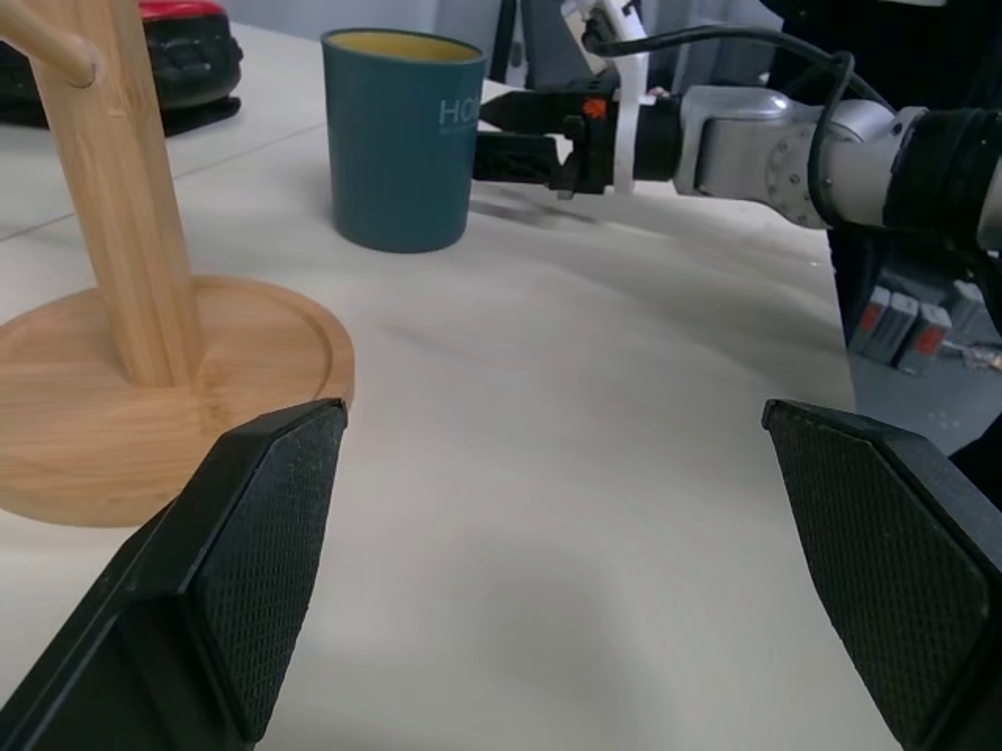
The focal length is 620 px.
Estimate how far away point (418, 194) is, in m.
0.313
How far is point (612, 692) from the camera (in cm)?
15.2
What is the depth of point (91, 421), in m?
0.190
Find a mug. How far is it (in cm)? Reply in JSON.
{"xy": [398, 143], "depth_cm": 29.5}
